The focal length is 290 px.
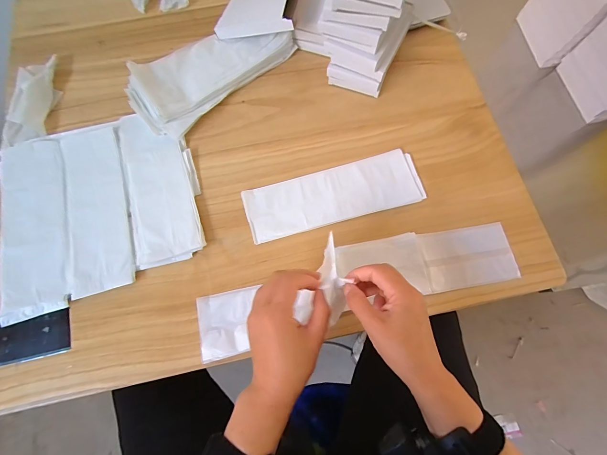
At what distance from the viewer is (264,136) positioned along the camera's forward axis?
47.0 centimetres

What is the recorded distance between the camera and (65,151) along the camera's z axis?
45.8cm

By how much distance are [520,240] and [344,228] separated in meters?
0.247

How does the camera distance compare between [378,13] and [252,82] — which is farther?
[252,82]

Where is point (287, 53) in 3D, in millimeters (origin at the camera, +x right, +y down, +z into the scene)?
(-28, -301, 505)

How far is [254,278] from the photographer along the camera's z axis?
0.404 m

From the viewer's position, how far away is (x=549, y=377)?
0.835m

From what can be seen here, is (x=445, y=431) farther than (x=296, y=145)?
No

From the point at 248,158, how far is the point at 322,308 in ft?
0.900

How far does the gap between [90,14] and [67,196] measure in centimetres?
37.2

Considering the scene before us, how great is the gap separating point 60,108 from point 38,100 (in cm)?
2.9

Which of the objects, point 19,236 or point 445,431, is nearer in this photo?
point 445,431

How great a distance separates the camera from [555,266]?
39.8cm

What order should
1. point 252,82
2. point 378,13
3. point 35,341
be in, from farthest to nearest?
point 252,82 → point 35,341 → point 378,13

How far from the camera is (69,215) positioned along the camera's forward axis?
0.429 metres

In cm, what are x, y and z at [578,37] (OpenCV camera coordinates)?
(46.5, -32.1, 49.3)

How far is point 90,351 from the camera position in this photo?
38.3cm

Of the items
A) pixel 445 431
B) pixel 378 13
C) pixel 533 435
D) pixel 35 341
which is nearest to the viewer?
pixel 445 431

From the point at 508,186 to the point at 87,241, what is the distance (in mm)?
620

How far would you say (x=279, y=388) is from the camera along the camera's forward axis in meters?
0.255

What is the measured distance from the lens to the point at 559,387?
0.829 meters

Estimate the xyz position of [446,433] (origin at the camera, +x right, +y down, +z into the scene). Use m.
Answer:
(0.117, 0.169, 0.239)

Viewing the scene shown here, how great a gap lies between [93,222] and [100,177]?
0.231 feet
